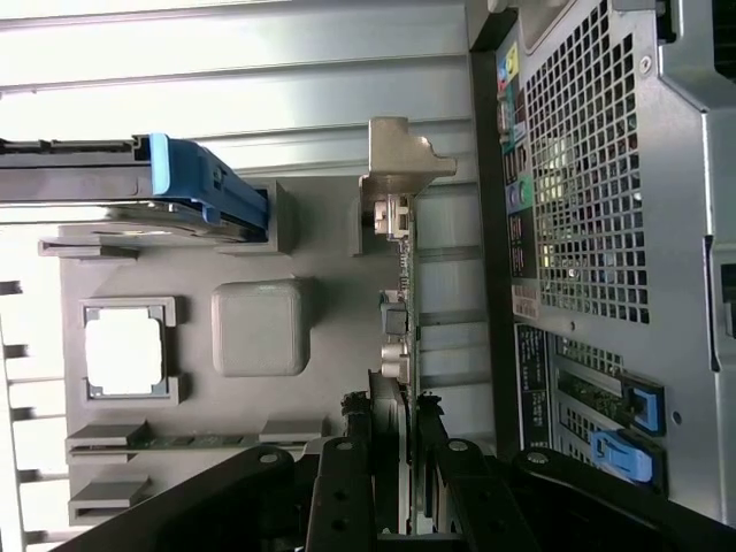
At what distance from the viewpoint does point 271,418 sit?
278 millimetres

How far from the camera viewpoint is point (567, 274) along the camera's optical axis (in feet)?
0.64

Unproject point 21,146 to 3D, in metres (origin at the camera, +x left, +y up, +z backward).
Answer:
(0.097, 0.038, -0.126)

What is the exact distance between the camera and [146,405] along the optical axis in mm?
265

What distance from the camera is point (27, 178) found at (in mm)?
126

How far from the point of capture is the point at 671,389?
0.439 ft

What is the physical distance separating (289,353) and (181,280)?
166 millimetres

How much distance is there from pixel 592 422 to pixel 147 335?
24.4 centimetres

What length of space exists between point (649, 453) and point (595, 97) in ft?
0.40

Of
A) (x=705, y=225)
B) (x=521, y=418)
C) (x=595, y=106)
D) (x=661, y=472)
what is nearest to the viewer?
(x=705, y=225)

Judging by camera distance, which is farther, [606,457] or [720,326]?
[606,457]

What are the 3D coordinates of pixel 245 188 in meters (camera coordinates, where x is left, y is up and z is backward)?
(0.052, 0.040, -0.194)

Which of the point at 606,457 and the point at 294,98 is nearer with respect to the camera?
the point at 606,457

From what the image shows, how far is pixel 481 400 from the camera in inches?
11.25

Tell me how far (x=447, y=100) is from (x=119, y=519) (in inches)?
10.58

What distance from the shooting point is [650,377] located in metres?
0.14

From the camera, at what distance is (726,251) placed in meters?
0.12
